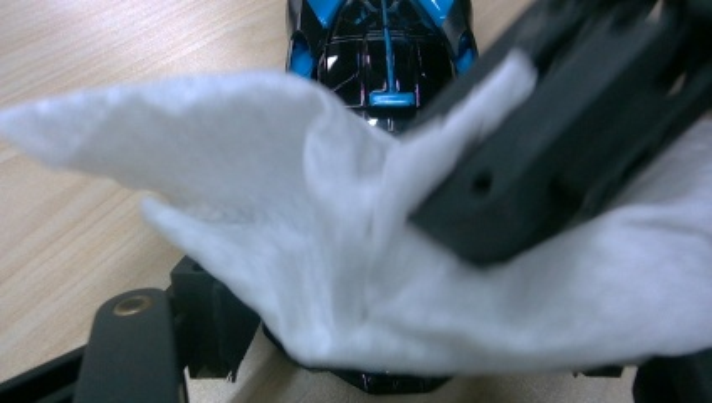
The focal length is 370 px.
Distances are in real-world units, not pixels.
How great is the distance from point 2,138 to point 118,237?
0.216 ft

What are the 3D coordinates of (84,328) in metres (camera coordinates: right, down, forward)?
(-0.073, 0.034, 0.097)

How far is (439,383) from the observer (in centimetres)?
8.9

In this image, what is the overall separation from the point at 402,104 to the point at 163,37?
0.128 m

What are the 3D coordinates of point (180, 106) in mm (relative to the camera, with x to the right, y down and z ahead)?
(-29, -16, 60)

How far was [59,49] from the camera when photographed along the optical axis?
6.08 inches

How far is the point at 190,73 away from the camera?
147mm

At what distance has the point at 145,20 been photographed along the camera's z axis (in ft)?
0.540

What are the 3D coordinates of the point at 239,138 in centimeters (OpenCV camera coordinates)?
(-2.0, -1.1, 6.2)

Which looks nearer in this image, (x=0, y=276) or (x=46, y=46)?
(x=0, y=276)

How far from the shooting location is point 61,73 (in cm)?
14.7

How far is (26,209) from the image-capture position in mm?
115

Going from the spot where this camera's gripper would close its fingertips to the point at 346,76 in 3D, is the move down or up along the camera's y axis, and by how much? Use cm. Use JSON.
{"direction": "up", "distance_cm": 4.3}

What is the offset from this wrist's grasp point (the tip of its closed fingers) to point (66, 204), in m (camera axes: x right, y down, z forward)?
(-0.103, -0.007, 0.003)

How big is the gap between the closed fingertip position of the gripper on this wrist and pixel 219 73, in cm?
9.5

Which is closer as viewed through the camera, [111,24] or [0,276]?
[0,276]

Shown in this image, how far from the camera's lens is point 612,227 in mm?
48

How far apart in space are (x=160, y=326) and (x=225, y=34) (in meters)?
0.142

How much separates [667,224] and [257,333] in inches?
3.52

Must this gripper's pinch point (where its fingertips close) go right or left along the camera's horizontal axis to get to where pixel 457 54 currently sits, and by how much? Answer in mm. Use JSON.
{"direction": "right", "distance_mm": 21}

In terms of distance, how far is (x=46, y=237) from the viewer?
0.362 ft

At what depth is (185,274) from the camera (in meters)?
0.063

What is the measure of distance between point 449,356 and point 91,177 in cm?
12.7

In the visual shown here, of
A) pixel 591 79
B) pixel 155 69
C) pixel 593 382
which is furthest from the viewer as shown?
pixel 155 69

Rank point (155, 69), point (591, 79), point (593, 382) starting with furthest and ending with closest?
1. point (155, 69)
2. point (593, 382)
3. point (591, 79)

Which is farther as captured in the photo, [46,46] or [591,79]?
[46,46]

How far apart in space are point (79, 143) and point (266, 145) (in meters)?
0.036
